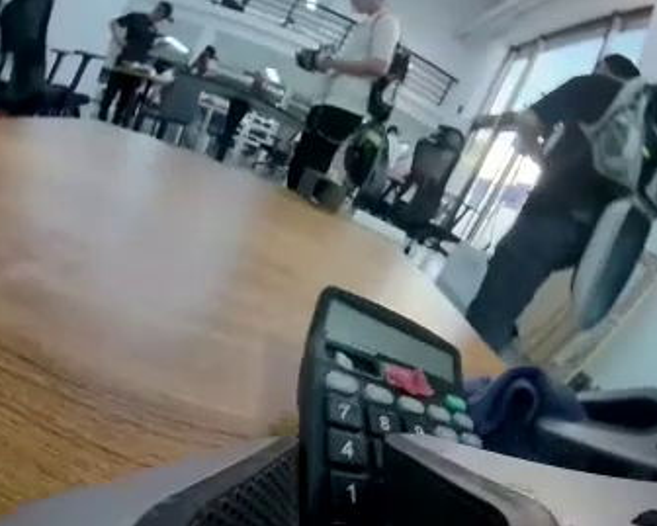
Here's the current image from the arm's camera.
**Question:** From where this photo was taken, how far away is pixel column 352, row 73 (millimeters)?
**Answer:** 1327 millimeters

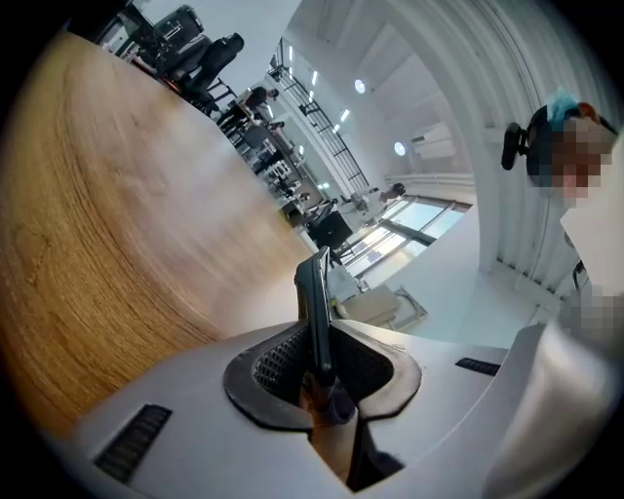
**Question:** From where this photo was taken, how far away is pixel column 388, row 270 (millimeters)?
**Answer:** 3356 millimeters

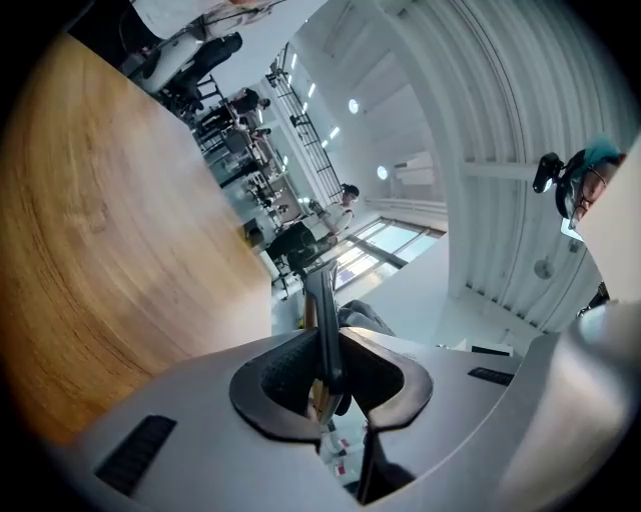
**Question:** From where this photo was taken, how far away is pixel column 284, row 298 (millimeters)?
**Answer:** 2173 millimeters

